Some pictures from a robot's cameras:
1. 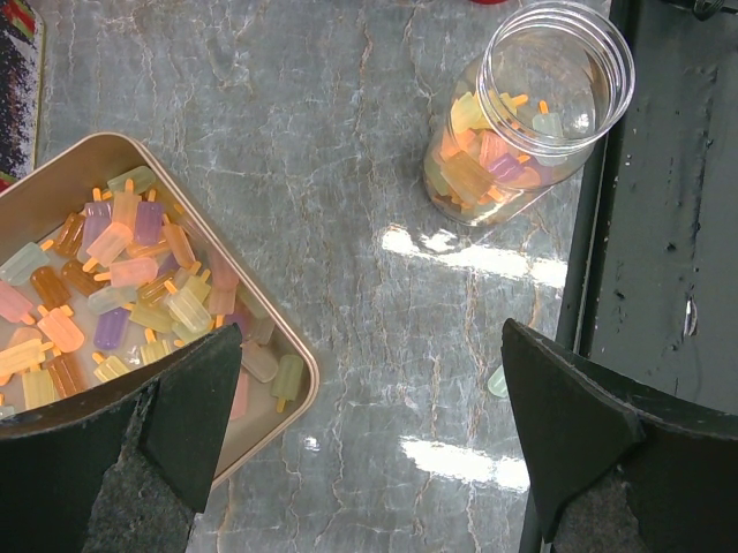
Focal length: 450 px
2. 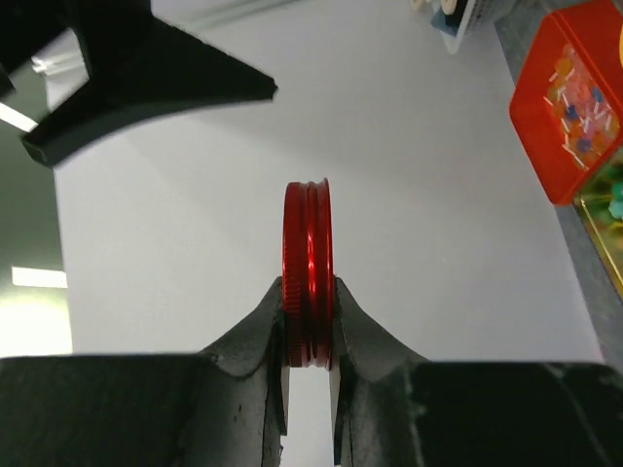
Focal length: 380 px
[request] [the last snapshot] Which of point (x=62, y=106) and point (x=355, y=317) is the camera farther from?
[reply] point (x=62, y=106)
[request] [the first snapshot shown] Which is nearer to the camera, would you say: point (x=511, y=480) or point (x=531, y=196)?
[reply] point (x=531, y=196)
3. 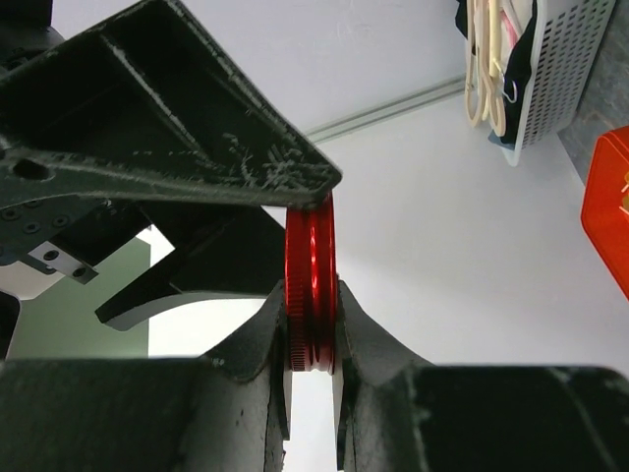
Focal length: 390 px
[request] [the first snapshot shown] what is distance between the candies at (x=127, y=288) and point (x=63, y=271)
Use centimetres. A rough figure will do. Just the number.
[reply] 4
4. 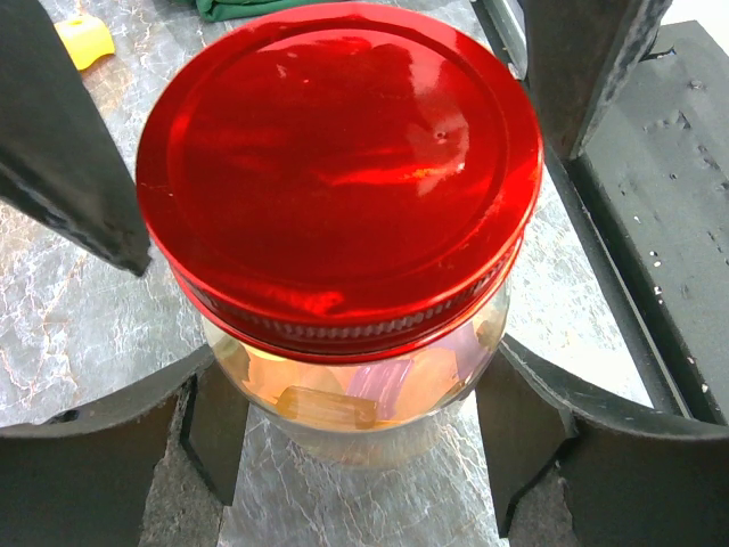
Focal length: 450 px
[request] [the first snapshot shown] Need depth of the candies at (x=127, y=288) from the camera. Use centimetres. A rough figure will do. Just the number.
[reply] 27
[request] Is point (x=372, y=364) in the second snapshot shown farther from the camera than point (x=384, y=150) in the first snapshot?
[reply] no
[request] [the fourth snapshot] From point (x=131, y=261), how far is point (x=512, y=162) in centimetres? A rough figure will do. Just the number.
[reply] 7
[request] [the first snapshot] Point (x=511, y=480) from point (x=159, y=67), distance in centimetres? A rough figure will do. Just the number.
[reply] 36
